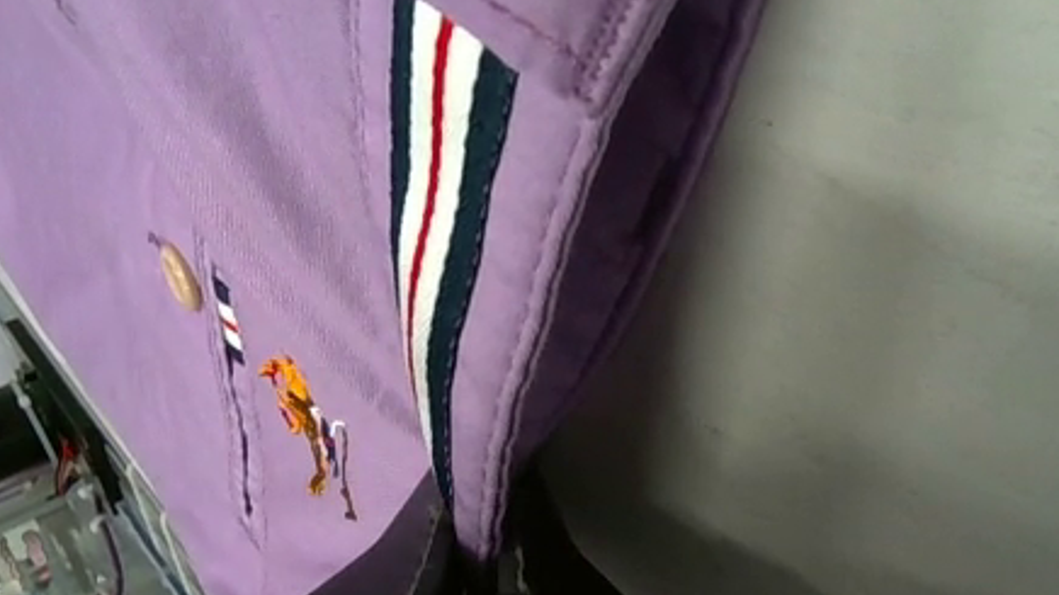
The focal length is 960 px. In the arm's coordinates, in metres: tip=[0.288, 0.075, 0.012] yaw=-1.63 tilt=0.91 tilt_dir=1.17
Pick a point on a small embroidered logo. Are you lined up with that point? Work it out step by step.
Small embroidered logo: pixel (297, 414)
Going straight down, the gripper lands at: (506, 480)
Error right in the picture ≈ -0.045 m
Error up in the picture ≈ -0.007 m, after correcting for the viewing angle (in raw pixels, the point is above the landing spot)
Picture right, in the arm's axes = (cos(yaw), sin(yaw)) = (cos(-1.63), sin(-1.63)) = (-0.059, -0.998)
Picture up, in the arm's axes = (-sin(yaw), cos(yaw)) = (0.998, -0.059)
Move = error right × picture right + error up × picture up = -0.045 × (-0.059, -0.998) + (-0.007) × (0.998, -0.059) = (-0.004, 0.045) m
New position = tip + move = (0.288, 0.075) + (-0.004, 0.045) = (0.284, 0.120) m
Distance to move = √((-0.004)² + 0.045²) = 0.045 m
Lined up (within 0.02 m)? 0.045 ≥ 0.02, so no
